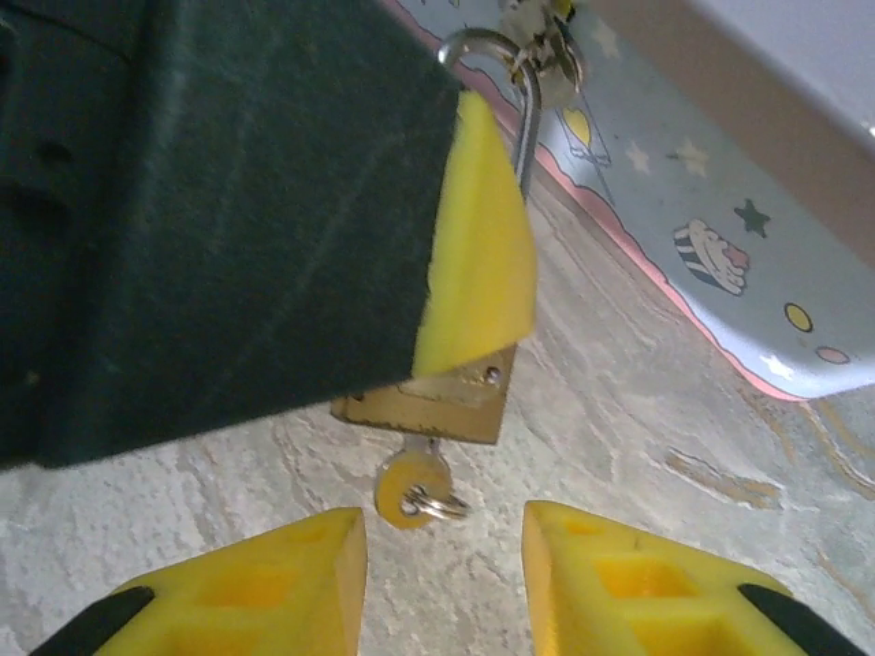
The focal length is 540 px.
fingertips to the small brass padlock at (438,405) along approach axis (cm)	0.5
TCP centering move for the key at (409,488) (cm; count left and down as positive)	0.6, -0.6
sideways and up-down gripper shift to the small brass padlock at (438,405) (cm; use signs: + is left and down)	0.1, -2.3
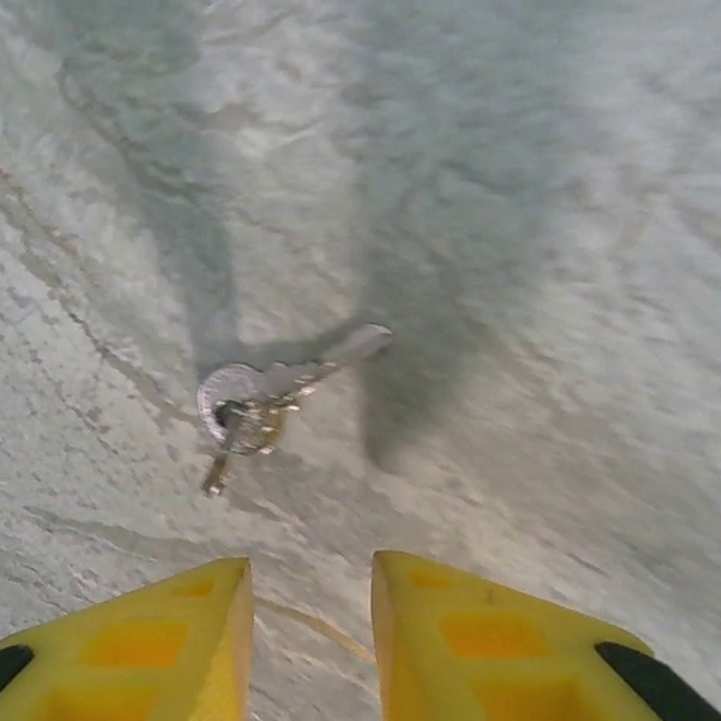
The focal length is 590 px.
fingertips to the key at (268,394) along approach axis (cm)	1.6
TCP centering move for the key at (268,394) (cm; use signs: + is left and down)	0.7, -2.6
